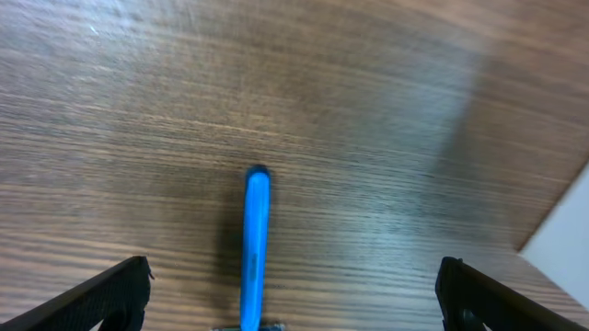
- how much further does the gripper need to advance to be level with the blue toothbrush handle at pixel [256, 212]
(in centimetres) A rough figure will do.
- 3 cm
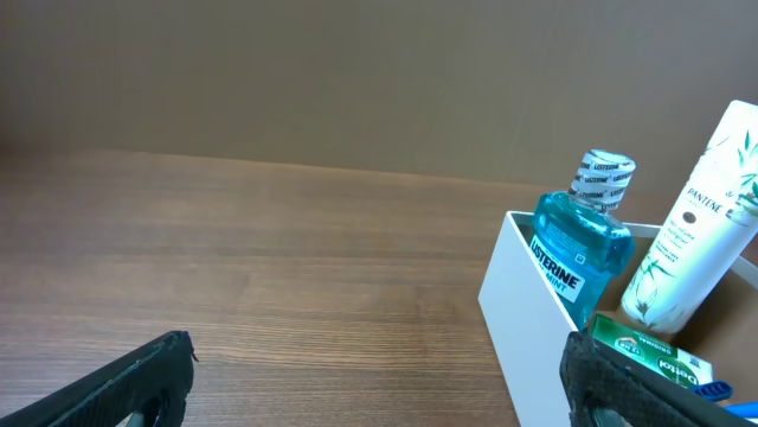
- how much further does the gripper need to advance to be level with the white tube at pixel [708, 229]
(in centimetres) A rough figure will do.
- 18 cm
